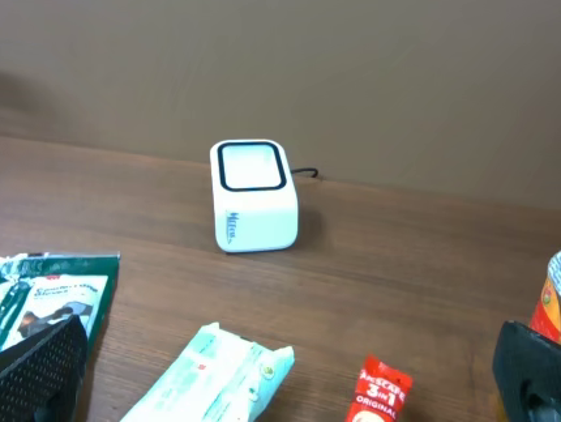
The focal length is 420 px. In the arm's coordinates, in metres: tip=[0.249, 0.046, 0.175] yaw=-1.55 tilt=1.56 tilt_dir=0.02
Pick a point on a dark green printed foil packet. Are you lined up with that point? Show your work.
Dark green printed foil packet: pixel (8, 311)
Going straight down, the gripper lands: below the picture
Error right in the picture: about -0.217 m
Error up in the picture: about 0.190 m
Picture right, in the arm's axes = (cos(yaw), sin(yaw)) = (cos(-1.55), sin(-1.55)) = (0.021, -1.000)
Picture up, in the arm's axes = (-sin(yaw), cos(yaw)) = (1.000, 0.021)
Move = error right * picture right + error up * picture up = -0.217 * (0.021, -1.000) + 0.190 * (1.000, 0.021) = (0.185, 0.221) m
Goal = tip + move = (0.249, 0.046) + (0.185, 0.221) = (0.434, 0.267) m
Distance to move = sqrt(0.185^2 + 0.221^2) = 0.288 m
Lined up (within 0.02 m)? 0.288 >= 0.02, so no
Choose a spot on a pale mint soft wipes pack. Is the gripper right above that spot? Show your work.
Pale mint soft wipes pack: pixel (223, 370)
Going straight down, the gripper lands: below the picture
Error right in the picture: about -0.035 m
Error up in the picture: about 0.128 m
Picture right, in the arm's axes = (cos(yaw), sin(yaw)) = (cos(-1.55), sin(-1.55)) = (0.021, -1.000)
Picture up, in the arm's axes = (-sin(yaw), cos(yaw)) = (1.000, 0.021)
Move = error right * picture right + error up * picture up = -0.035 * (0.021, -1.000) + 0.128 * (1.000, 0.021) = (0.127, 0.038) m
Goal = tip + move = (0.249, 0.046) + (0.127, 0.038) = (0.376, 0.084) m
Distance to move = sqrt(0.127^2 + 0.038^2) = 0.133 m
Lined up (within 0.02 m)? 0.133 >= 0.02, so no
